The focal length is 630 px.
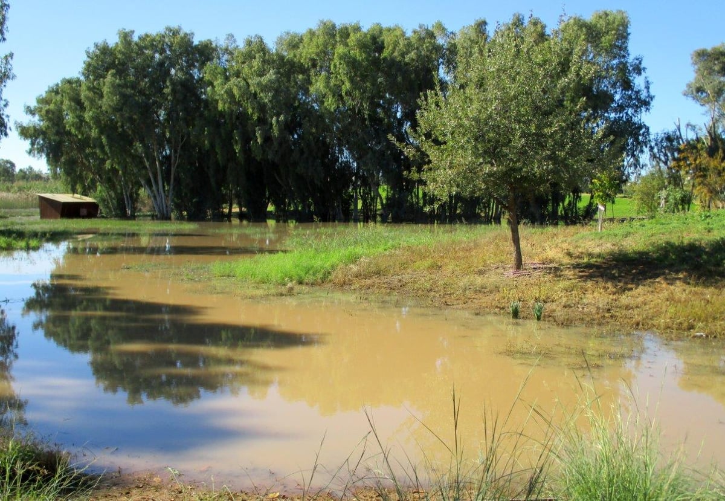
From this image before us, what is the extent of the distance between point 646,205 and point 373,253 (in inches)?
781

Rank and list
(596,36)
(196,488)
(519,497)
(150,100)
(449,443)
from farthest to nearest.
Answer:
(150,100)
(596,36)
(449,443)
(196,488)
(519,497)

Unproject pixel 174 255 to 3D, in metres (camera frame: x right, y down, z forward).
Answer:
(-7.01, 0.20, 23.44)

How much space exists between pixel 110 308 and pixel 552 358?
9.31 m

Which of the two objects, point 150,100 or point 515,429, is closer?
point 515,429

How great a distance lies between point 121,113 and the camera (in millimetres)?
44688

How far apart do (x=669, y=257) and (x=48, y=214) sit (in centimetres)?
4909

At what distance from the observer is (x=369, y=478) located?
5453mm

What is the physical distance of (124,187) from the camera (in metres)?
57.1

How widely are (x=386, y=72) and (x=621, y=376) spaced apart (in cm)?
3312

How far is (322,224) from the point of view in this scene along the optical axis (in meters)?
42.3

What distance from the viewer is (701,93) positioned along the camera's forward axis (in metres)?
52.9

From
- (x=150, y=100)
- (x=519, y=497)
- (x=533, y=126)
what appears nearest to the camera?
(x=519, y=497)

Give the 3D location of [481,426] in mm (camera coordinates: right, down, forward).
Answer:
(1296, 1925, 6848)

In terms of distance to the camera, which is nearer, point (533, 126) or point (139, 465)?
point (139, 465)

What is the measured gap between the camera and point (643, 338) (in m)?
10.6

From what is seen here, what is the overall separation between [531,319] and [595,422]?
7.94m

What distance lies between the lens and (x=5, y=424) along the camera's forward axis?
671 cm

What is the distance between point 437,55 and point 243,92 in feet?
43.1

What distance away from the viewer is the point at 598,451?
3799 mm

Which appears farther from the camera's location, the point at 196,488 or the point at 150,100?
the point at 150,100

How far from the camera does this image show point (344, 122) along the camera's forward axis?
40625mm

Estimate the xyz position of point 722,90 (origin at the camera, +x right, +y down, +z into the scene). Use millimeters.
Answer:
(29208, -12949, 50938)
